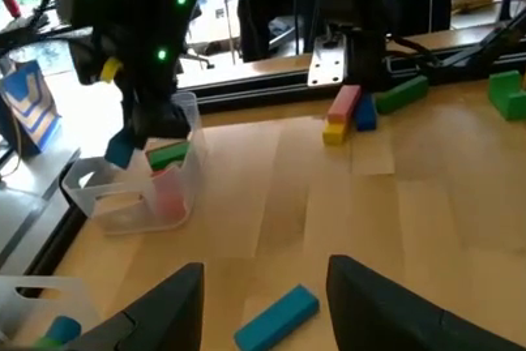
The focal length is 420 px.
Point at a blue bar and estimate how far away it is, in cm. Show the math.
Location: (277, 322)
Endpoints: (241, 349), (314, 294)
Size in pixels = sqrt((314 - 241)^2 + (349 - 294)^2) = 91 px
Actual size ≈ 7.7 cm
Distance from the camera = focal length * actual size / size in pixels = 420 * 7.7 / 91 = 35.5 cm
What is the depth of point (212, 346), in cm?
36.7
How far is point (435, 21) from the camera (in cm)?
83.8
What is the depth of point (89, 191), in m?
0.491
